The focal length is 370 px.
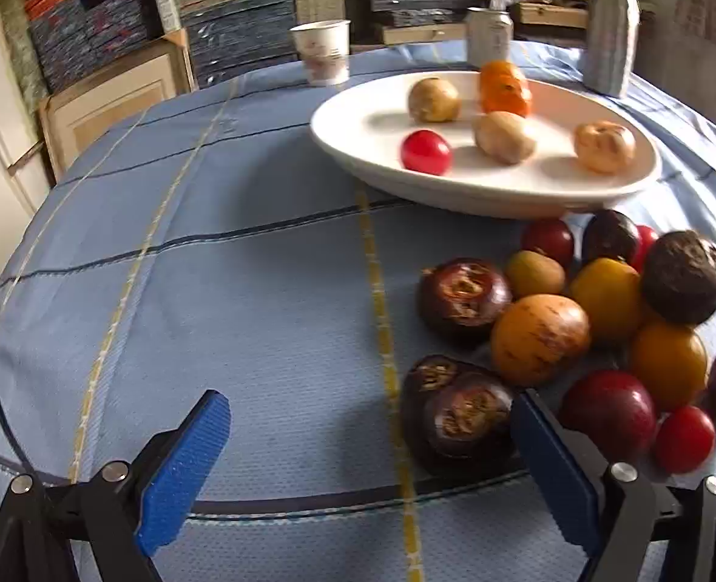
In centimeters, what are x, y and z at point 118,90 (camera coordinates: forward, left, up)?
(95.3, 83.2, 68.9)

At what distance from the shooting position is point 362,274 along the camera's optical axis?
19.2 cm

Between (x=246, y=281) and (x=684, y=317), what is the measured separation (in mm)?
210

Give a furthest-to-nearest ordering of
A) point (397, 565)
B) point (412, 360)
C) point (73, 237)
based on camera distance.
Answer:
1. point (73, 237)
2. point (412, 360)
3. point (397, 565)

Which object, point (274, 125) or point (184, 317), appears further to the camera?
point (274, 125)

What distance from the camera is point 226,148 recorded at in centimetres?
32.9

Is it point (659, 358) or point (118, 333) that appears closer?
point (659, 358)

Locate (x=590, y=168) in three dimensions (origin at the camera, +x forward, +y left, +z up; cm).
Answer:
(21.4, -16.1, 8.6)

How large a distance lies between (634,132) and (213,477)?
35.1 cm

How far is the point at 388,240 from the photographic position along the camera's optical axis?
0.680 feet

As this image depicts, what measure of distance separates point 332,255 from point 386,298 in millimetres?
44

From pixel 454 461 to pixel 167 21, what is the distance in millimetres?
1451

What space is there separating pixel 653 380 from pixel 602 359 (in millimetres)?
33

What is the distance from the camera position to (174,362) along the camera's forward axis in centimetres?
16.8

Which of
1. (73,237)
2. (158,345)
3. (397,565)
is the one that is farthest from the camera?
(73,237)

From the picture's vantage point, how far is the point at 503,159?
226 mm

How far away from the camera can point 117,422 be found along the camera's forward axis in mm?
147

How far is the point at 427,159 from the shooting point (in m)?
0.20

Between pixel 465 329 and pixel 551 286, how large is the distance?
0.05m

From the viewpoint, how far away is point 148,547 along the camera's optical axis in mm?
53

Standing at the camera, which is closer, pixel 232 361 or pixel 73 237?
pixel 232 361

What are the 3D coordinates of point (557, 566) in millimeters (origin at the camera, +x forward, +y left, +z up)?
(88, -68, -94)

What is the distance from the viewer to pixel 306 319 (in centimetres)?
17.7
